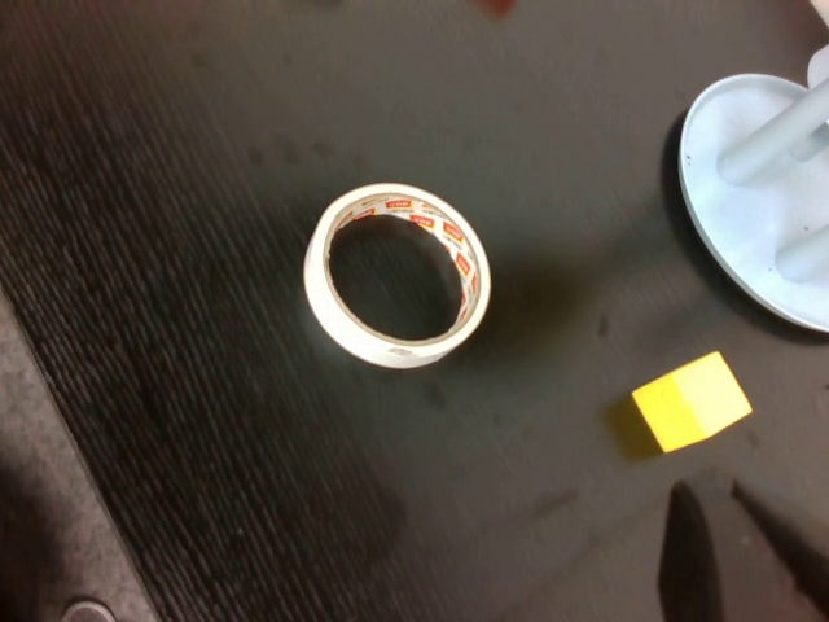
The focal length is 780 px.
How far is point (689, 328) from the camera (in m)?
0.43
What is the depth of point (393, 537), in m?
0.34
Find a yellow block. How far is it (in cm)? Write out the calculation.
Location: (697, 401)
Edges: (649, 425), (735, 382)
Size in the image = sqrt((735 - 649)^2 + (425 - 382)^2) = 96 px
Physical size ≈ 4.6 cm
Depth = focal length * physical size / size in the image = 780 * 4.6 / 96 = 37.4 cm
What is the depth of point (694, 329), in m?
0.44
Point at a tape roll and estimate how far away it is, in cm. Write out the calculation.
Location: (409, 204)
Edges: (328, 208), (461, 342)
Size in the image = sqrt((461 - 328)^2 + (342 - 208)^2) = 189 px
Physical size ≈ 8.7 cm
Depth = focal length * physical size / size in the image = 780 * 8.7 / 189 = 35.9 cm
